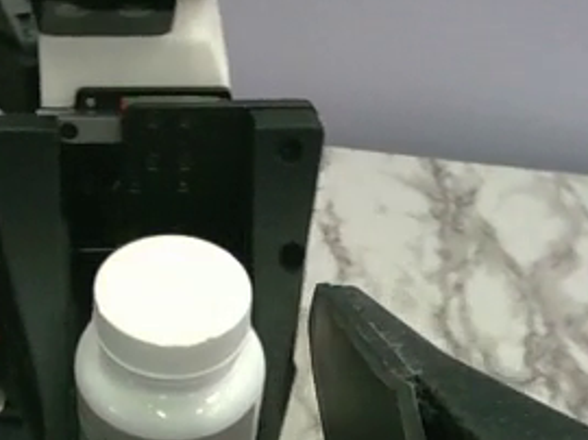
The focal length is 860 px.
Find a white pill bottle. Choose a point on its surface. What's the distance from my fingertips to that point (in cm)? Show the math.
Where the fingertips would meet: pixel (141, 301), depth ≈ 14.9 cm
White pill bottle: pixel (168, 356), depth ≈ 19.7 cm
Forward = object depth − fingertip depth = 19.7 − 14.9 = 4.8 cm
Right of the fingertips ≈ 0.4 cm
Down from the fingertips ≈ 1.8 cm
Straight-line distance = √(forward² + right² + down²) = √(4.8² + 0.4² + 1.8²) = 5.1 cm
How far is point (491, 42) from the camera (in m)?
0.825
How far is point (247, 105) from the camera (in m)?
0.263
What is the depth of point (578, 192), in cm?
85.4
